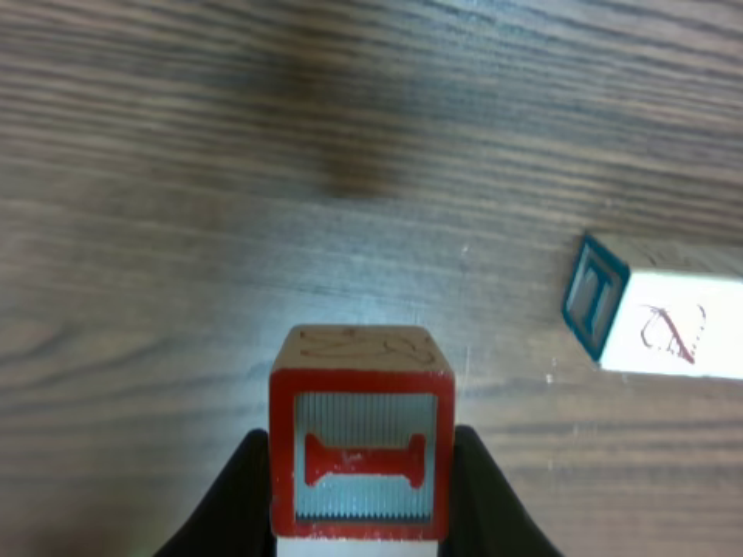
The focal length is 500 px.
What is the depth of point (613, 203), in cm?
14.7
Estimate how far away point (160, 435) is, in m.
0.187
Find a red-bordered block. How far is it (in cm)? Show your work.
Pixel: (361, 378)
Endpoints: (270, 431), (453, 434)
Size in the image = √((453 − 270)² + (434 − 431)²) = 183 px
Physical size ≈ 3.0 cm
Distance from the camera = focal length × physical size / size in the image = 500 × 3.0 / 183 = 8.2 cm
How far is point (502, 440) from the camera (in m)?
0.187
